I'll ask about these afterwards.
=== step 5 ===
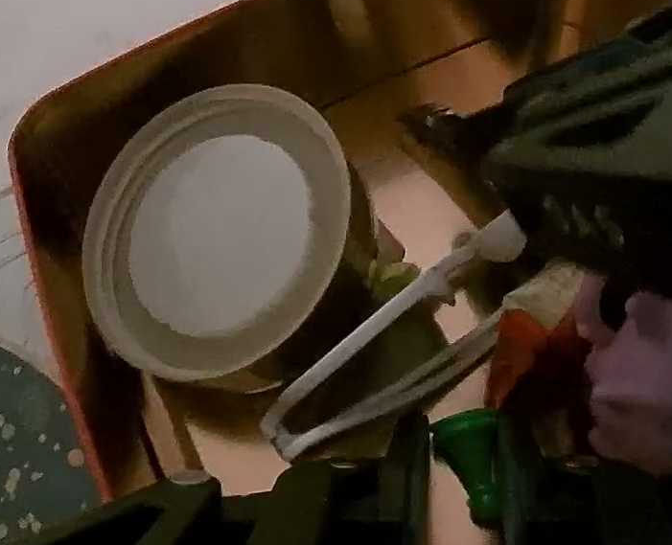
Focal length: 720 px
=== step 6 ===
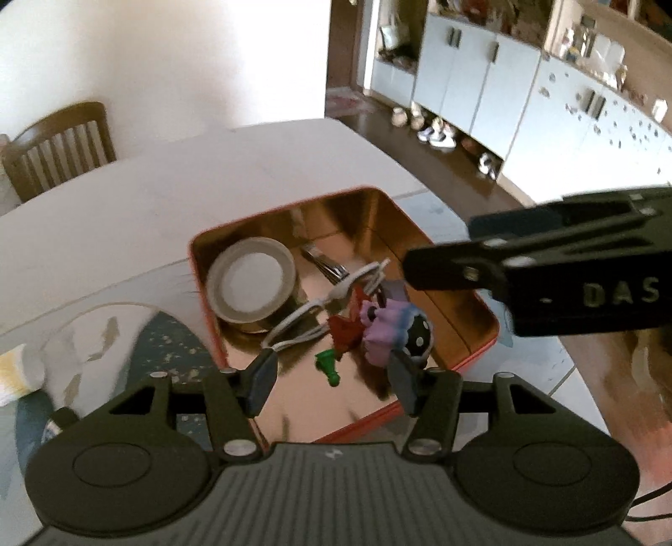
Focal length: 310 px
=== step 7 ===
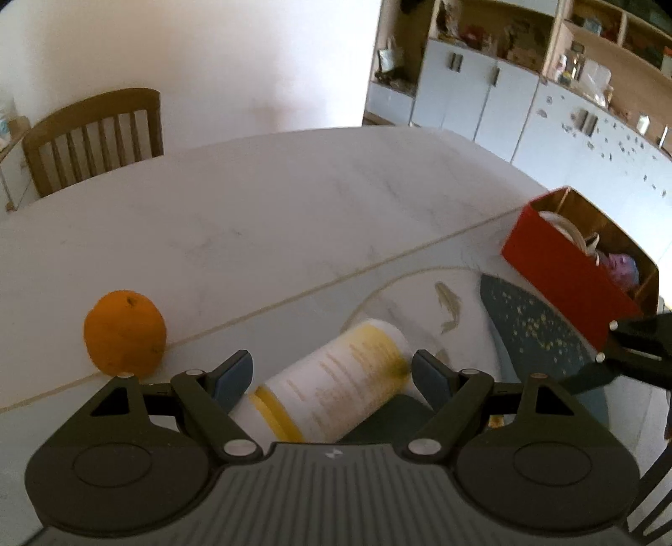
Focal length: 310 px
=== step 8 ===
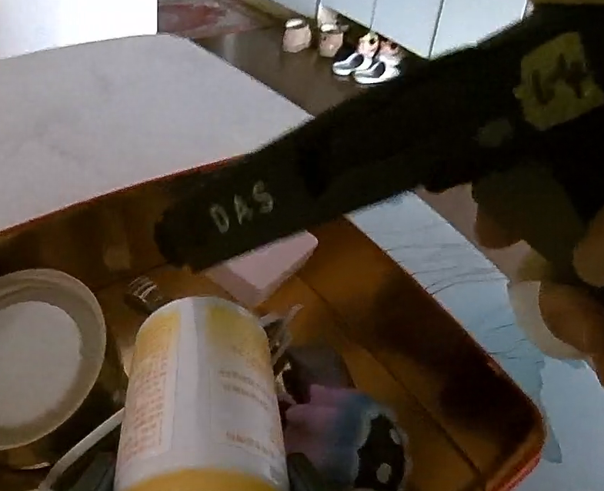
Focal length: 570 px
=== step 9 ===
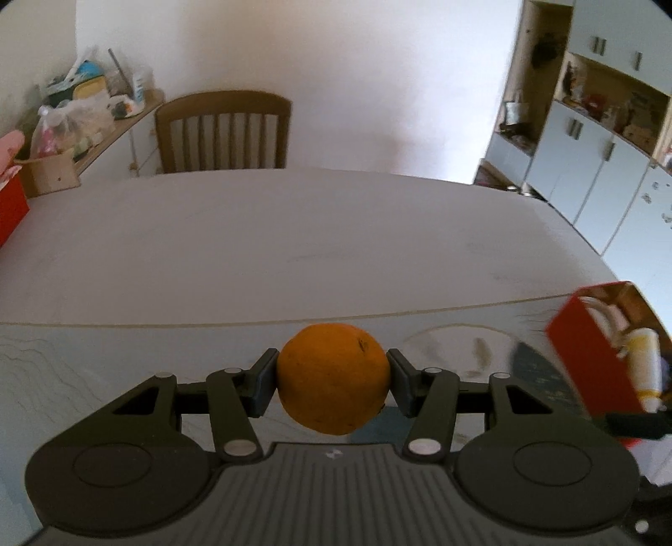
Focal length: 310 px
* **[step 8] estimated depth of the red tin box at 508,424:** 19.7 cm
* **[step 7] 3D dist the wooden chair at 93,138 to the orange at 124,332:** 90.9 cm
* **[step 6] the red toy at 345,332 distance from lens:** 22.9 cm
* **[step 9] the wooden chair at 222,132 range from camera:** 92.9 cm
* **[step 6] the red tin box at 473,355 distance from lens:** 18.6 cm
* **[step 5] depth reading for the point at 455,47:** 22.7 cm
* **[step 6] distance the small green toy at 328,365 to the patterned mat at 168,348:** 13.6 cm
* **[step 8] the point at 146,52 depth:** 48.7 cm
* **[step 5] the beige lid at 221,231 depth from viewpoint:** 17.3 cm
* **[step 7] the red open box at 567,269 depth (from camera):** 23.1 cm
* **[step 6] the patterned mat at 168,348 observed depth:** 23.8 cm
